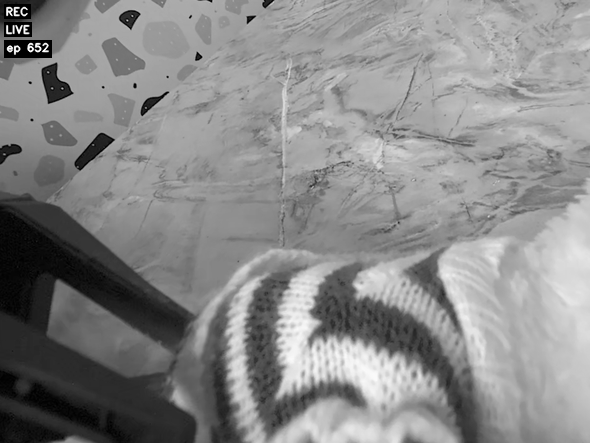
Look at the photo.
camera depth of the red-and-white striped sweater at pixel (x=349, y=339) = 8.8 cm
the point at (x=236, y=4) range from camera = 67.5 cm
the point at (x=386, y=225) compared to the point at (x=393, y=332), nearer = the point at (x=393, y=332)
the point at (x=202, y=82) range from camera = 57.9 cm
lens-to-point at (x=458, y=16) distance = 40.2 cm
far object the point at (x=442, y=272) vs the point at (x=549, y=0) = the point at (x=549, y=0)
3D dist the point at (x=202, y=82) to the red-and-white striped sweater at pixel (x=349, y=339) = 54.3 cm
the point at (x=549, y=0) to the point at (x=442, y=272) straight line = 39.4 cm
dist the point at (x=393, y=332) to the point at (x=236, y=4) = 69.3 cm
